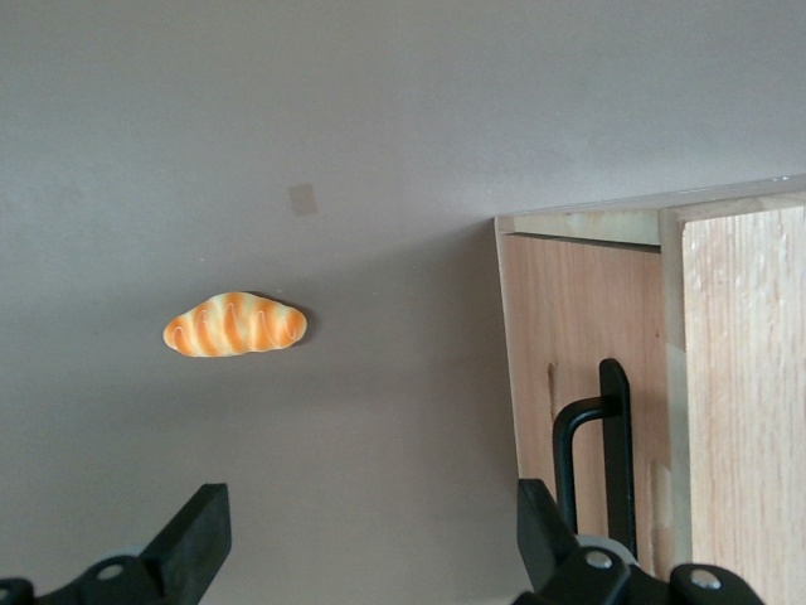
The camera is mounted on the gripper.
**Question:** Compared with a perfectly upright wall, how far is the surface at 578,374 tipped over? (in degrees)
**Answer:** 0

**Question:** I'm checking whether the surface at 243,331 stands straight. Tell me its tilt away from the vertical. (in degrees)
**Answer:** 77

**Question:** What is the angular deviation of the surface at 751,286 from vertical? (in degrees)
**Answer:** 89

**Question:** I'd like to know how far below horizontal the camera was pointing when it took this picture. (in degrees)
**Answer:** 80

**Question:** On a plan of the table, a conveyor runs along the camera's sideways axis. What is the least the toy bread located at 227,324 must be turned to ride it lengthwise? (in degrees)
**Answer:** 0

